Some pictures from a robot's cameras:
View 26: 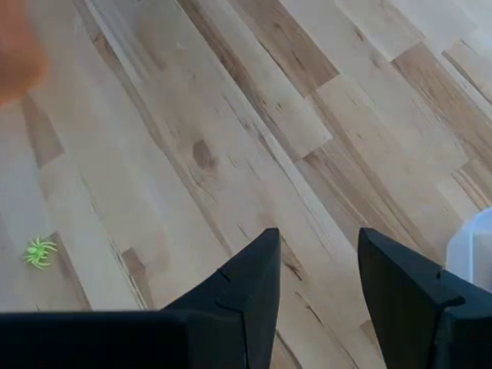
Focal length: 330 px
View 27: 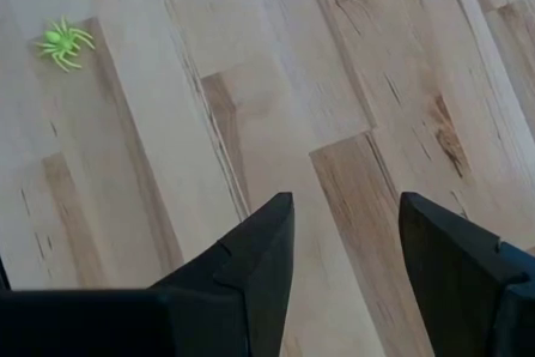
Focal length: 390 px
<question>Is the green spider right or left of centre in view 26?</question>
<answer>left</answer>
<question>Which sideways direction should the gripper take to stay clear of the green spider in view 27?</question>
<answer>right</answer>
